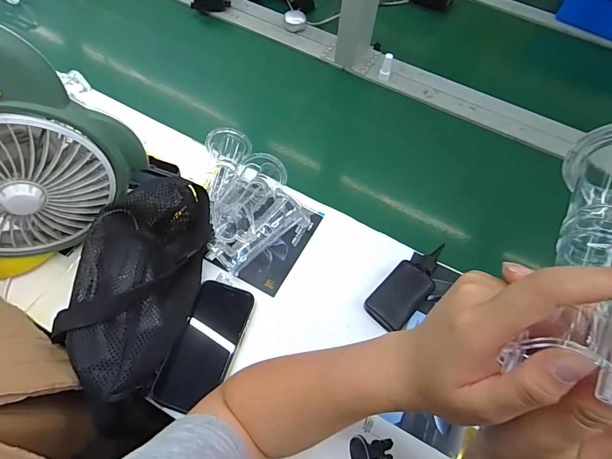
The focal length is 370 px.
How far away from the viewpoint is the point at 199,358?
447 millimetres

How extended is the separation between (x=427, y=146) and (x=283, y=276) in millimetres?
403

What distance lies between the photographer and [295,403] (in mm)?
297

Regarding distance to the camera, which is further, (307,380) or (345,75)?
(345,75)

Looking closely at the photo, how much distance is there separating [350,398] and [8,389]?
10.87 inches

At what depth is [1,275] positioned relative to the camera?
1.571 feet

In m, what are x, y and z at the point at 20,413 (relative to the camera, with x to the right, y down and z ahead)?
(-0.240, 0.155, 0.311)

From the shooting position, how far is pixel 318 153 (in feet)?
3.024

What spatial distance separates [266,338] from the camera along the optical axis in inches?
18.27

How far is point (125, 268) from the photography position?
44.3 centimetres

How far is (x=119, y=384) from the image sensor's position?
36.5cm

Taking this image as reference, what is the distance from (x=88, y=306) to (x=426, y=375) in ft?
1.150

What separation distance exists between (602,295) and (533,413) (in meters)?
0.068

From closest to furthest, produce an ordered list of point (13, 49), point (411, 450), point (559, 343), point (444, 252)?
point (559, 343) → point (13, 49) → point (411, 450) → point (444, 252)

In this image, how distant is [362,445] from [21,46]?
1.706 ft

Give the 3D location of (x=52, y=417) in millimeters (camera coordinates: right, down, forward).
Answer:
(-236, 175, 345)

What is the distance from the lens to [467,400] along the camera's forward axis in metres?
0.180

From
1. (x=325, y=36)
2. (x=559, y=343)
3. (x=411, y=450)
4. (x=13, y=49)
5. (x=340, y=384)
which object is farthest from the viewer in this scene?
(x=325, y=36)

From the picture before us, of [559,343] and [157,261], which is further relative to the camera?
[157,261]

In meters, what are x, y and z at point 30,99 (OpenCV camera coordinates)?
(-0.265, -0.125, 0.356)

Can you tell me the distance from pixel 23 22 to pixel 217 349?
0.906 m

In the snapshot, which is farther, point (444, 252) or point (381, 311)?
point (444, 252)

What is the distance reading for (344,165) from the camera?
883 mm
